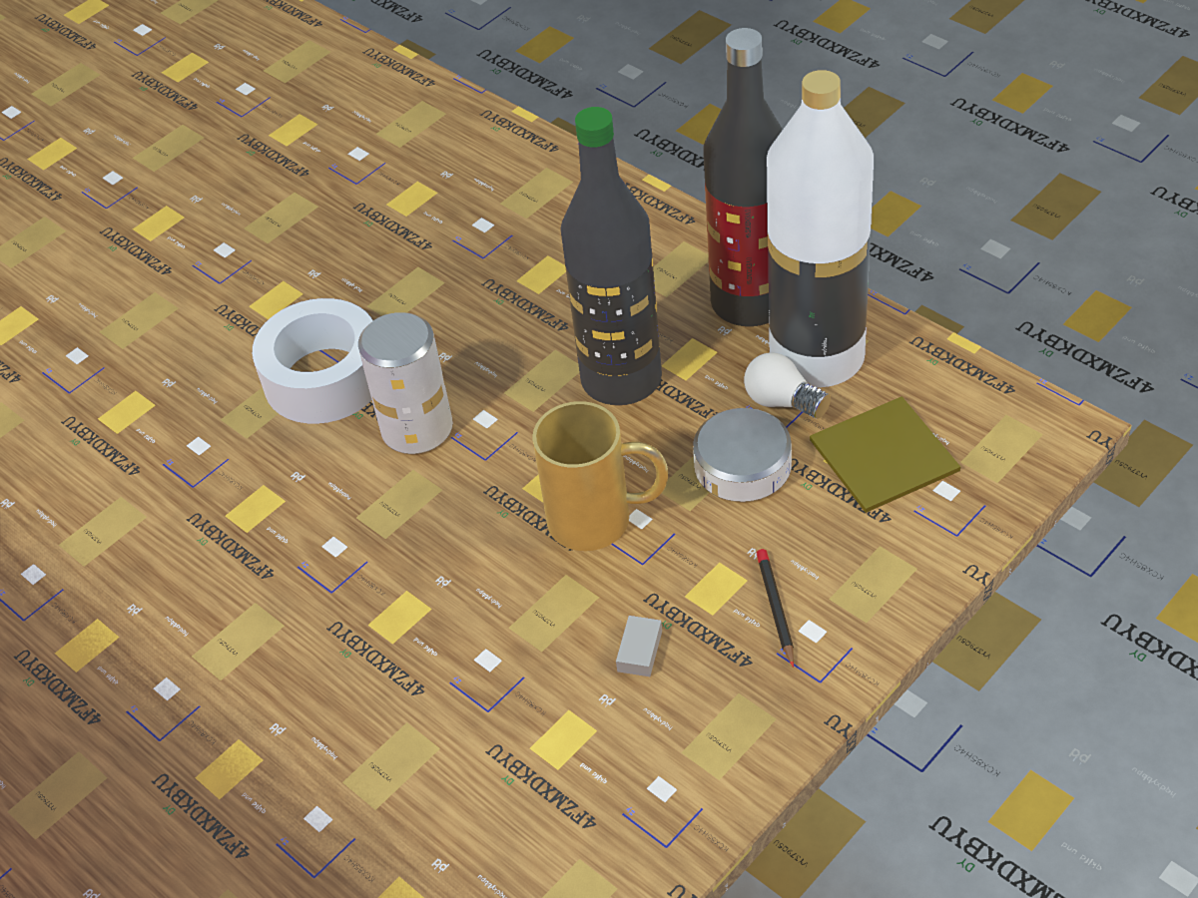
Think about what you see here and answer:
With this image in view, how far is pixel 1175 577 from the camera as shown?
2.268 m

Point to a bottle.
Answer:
(740, 188)

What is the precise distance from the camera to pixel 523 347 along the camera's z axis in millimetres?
1670

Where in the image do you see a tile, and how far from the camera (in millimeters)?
(885,454), 1539 millimeters

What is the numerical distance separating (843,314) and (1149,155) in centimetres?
146.4

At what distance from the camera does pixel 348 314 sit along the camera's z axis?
1.650 meters

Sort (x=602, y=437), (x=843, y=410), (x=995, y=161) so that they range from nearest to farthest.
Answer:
(x=602, y=437) < (x=843, y=410) < (x=995, y=161)

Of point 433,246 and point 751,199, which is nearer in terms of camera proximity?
point 751,199

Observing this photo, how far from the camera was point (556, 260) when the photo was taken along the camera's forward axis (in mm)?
1745

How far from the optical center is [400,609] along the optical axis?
58.31 inches

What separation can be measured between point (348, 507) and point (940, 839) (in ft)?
2.923

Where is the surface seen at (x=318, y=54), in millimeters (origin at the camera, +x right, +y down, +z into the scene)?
(-318, -449, 2001)

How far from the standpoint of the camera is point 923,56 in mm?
3011

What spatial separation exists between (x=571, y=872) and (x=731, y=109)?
65.0 centimetres

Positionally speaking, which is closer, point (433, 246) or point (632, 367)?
point (632, 367)

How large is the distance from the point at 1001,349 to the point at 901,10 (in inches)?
32.89

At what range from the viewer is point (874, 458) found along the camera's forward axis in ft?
5.044

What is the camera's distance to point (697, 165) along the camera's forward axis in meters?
2.874

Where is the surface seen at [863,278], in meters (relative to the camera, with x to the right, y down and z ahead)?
(0.229, -0.148, 1.529)
